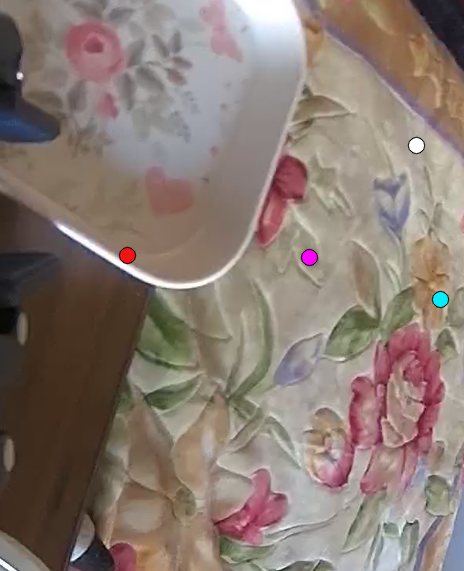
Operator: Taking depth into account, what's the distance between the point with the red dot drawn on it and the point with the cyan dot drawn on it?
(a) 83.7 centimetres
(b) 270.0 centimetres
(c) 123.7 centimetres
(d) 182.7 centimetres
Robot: (a) 83.7 centimetres
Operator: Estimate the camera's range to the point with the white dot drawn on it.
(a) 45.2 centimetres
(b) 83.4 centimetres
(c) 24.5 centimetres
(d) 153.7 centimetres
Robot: (b) 83.4 centimetres
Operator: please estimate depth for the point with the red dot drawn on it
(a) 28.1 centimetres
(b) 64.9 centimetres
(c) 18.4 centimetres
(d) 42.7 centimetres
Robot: (c) 18.4 centimetres
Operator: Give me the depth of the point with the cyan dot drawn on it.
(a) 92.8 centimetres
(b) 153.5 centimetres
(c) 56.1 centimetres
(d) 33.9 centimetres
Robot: (a) 92.8 centimetres
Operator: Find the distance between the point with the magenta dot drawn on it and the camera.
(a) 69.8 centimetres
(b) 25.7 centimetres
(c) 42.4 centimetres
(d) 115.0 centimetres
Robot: (a) 69.8 centimetres
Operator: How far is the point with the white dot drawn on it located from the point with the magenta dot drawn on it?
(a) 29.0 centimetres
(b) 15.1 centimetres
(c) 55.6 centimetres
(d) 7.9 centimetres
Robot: (a) 29.0 centimetres
